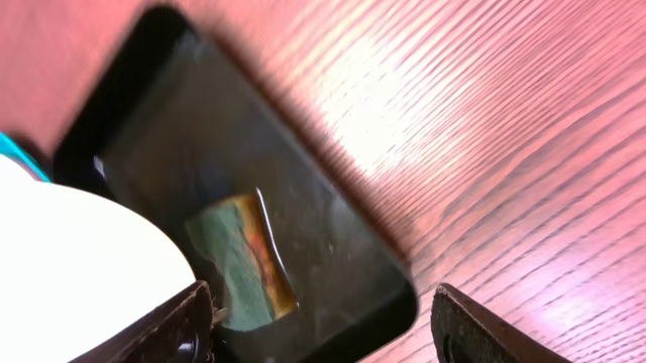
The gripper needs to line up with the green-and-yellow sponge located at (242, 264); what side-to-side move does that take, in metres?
The left/right displacement of the green-and-yellow sponge located at (242, 264) relative to the tool tip is 0.056 metres left.
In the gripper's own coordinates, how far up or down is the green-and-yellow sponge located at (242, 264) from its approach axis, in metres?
The up/down move of the end effector in its own frame that lines it up with the green-and-yellow sponge located at (242, 264) is 0.082 metres down.
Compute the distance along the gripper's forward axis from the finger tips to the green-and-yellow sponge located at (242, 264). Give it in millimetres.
Ignoring sideways offset, the green-and-yellow sponge located at (242, 264) is ahead of the fingertips along the gripper's axis by 117 millimetres.
